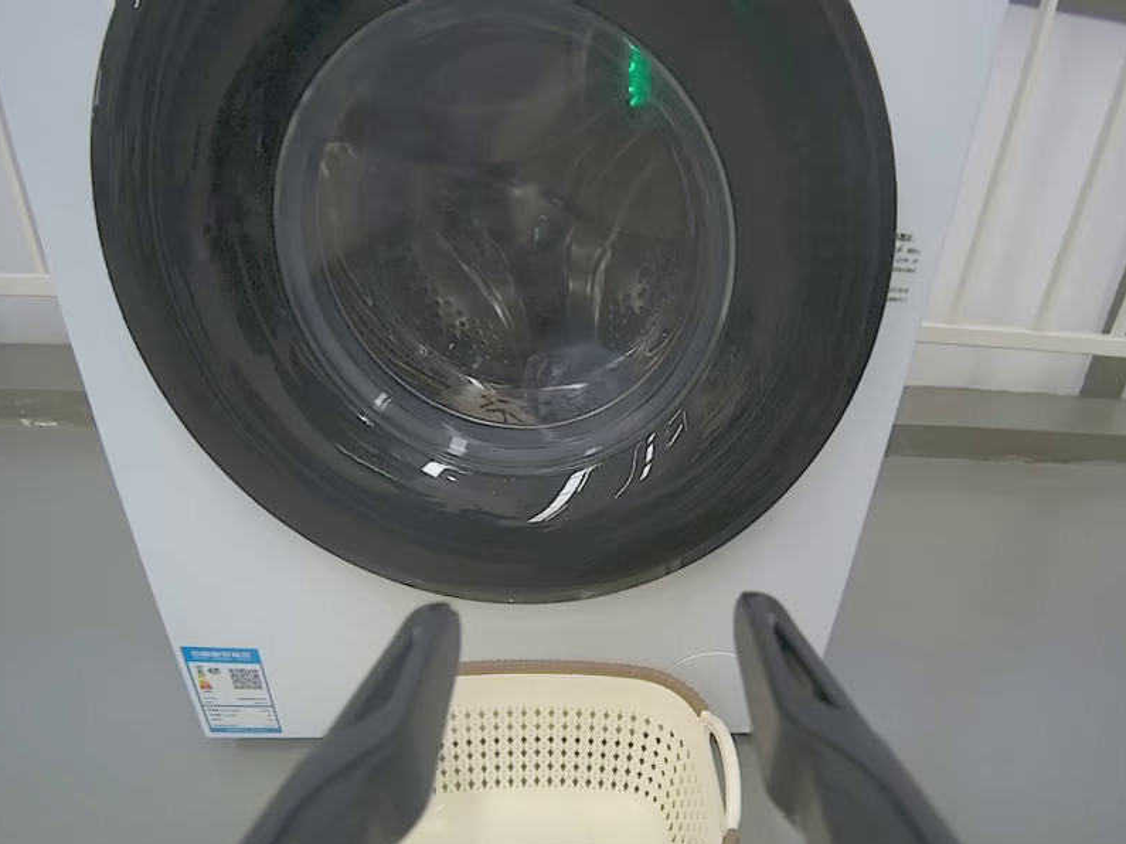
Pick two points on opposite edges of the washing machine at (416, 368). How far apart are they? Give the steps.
True size ≈ 55.8 cm
Opposite edges: (80, 368), (904, 368)
Size in pixels = 904 - 80 = 824 px
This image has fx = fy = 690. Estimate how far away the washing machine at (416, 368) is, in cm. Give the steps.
Depth = focal length × true size / size in pixels = 690 × 55.8 / 824 = 46.7 cm
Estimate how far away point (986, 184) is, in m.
1.22
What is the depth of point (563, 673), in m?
0.57
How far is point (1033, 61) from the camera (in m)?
1.12
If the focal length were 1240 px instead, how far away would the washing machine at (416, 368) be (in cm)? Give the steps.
Depth = focal length × true size / size in pixels = 1240 × 55.8 / 824 = 84.0 cm
